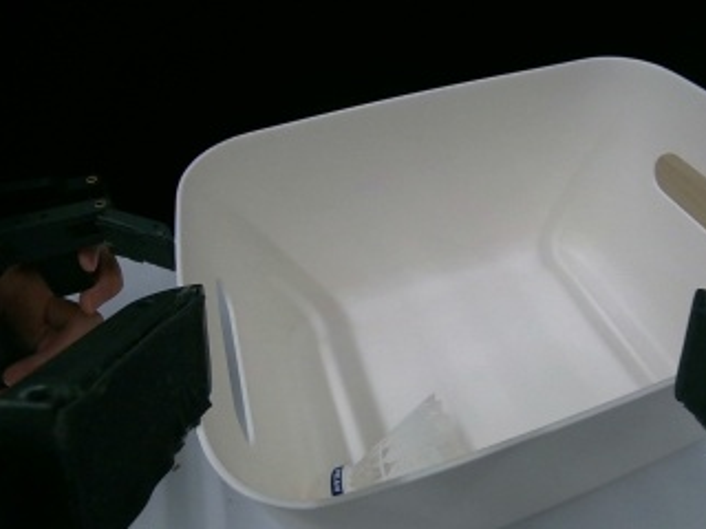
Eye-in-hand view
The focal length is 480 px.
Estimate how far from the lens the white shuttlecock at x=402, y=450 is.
26.2 cm
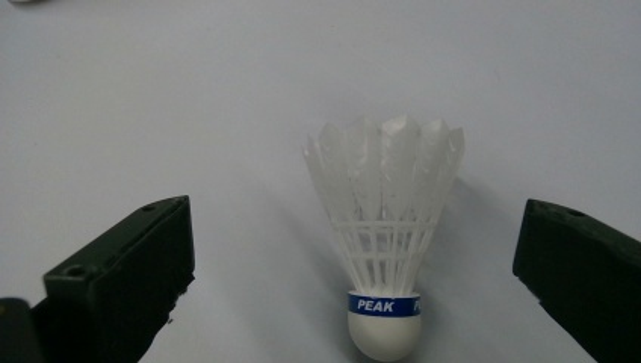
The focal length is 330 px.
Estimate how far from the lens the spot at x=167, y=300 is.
7.7 cm
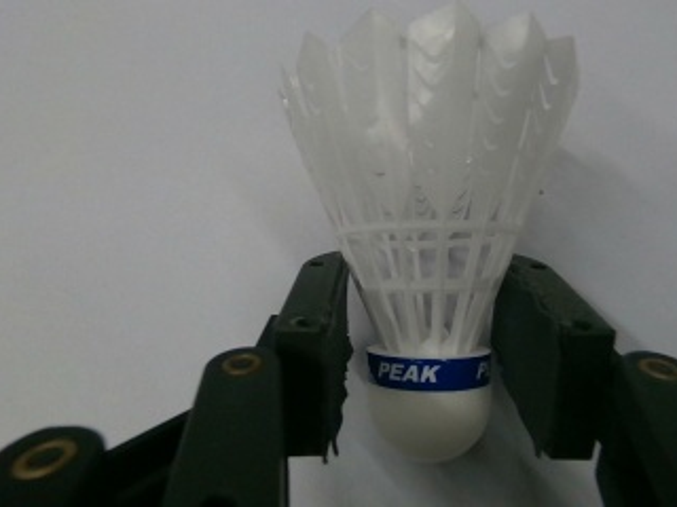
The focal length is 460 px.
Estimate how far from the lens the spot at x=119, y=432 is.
11.4 cm
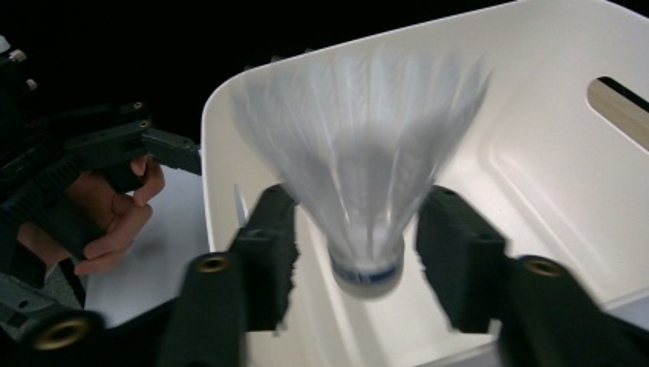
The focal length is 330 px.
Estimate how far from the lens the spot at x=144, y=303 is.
27.2 cm
